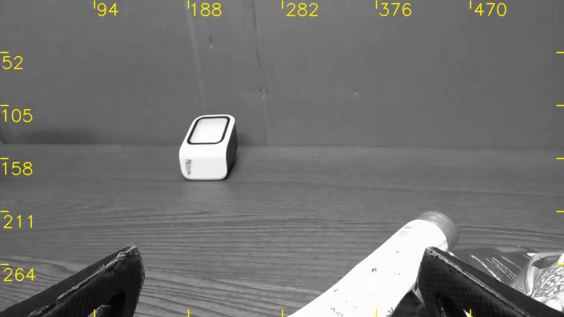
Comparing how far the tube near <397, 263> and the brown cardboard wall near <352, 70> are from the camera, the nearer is the tube.
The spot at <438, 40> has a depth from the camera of 491 mm.
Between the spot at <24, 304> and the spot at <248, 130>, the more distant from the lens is the spot at <248, 130>.
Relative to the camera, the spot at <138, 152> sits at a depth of 679 mm.
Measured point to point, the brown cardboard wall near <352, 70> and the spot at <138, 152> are 518 mm apart.
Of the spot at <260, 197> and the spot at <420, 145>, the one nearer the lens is the spot at <260, 197>.
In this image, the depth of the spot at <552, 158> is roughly 497 mm.
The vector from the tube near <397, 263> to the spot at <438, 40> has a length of 410 mm.
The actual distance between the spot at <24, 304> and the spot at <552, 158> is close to 691 mm.
